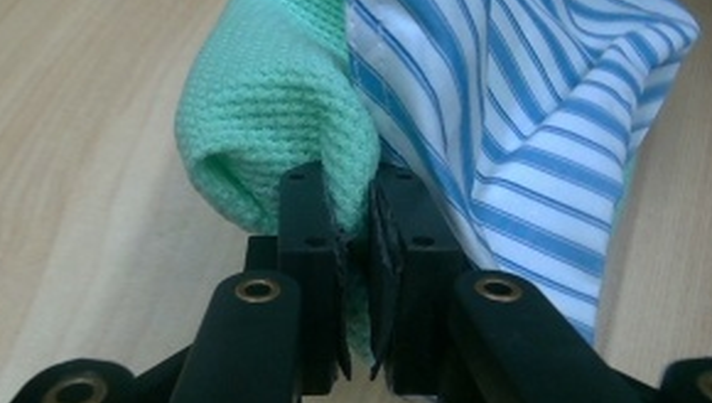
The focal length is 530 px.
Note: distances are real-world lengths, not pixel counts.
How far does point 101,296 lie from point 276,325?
0.12m

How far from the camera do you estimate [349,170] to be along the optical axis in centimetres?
9.5

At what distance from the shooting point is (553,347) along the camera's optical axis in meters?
0.06

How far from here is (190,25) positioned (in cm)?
21.1

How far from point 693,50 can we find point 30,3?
0.878 feet

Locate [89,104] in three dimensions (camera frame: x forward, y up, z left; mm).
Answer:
(190, 36, 99)

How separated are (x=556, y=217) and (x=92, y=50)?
181 millimetres

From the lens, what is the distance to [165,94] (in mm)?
195

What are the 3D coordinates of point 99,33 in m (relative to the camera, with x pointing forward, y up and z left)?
(0.207, 0.068, 0.103)

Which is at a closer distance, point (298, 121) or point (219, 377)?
point (219, 377)

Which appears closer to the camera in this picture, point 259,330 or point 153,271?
point 259,330

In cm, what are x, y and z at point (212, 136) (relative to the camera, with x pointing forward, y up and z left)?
(9.7, 1.2, 2.7)

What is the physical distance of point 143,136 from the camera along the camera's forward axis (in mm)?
185

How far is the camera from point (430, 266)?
2.95 inches

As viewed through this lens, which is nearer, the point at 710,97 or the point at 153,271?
the point at 153,271

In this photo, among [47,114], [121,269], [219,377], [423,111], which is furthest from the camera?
[47,114]

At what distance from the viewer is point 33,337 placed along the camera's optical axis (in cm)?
15.0

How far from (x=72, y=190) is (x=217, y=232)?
0.05m

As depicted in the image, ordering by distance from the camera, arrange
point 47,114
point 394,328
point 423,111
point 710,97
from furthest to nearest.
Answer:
point 710,97, point 47,114, point 423,111, point 394,328

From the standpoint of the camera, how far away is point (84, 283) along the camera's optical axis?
159 mm

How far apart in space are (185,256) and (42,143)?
71 millimetres

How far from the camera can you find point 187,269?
0.16m

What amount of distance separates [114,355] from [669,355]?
163 millimetres
